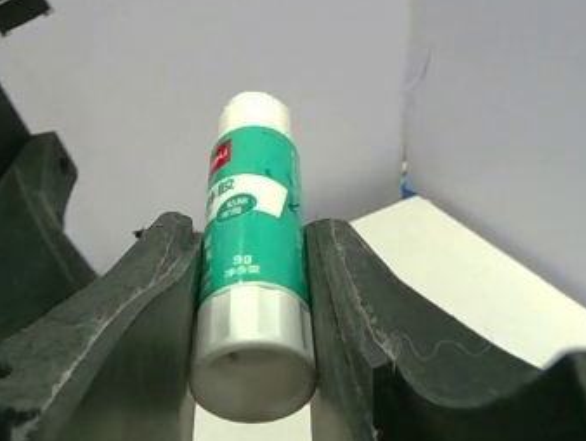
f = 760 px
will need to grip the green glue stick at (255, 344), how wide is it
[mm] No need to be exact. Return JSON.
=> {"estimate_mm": 16}
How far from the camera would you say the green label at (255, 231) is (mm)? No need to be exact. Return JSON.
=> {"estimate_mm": 128}
